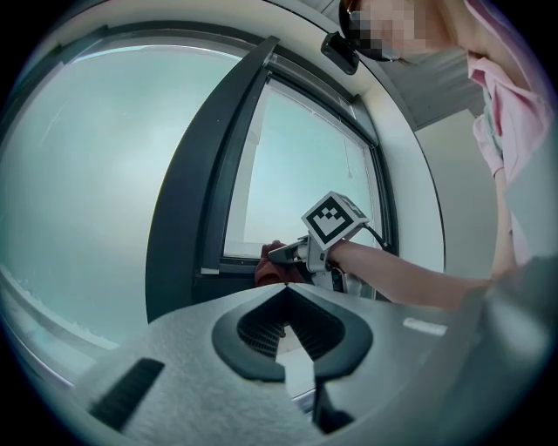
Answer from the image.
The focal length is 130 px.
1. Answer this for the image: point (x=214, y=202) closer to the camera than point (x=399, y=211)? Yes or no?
Yes
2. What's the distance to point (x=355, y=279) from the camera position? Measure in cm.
In this image, the depth of point (x=355, y=279) is roughly 20.2 cm.
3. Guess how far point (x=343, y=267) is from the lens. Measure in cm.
In camera coordinates, point (x=343, y=267) has a depth of 18.6 cm.
